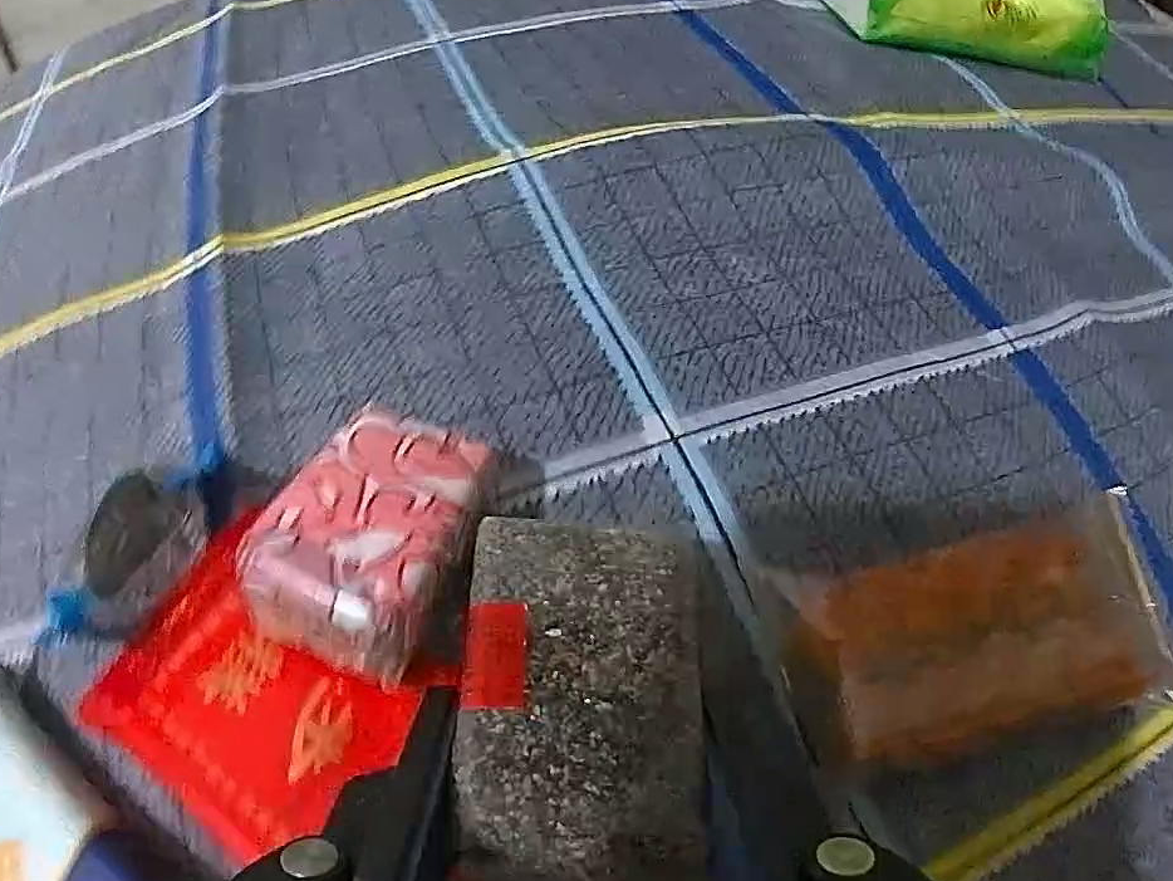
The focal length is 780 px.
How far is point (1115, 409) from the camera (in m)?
0.177
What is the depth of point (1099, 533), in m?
0.158
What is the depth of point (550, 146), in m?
0.229
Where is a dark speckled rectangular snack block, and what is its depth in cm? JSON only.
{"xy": [574, 791], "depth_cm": 9.5}
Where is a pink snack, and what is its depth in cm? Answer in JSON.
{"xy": [344, 563], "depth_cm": 12.0}
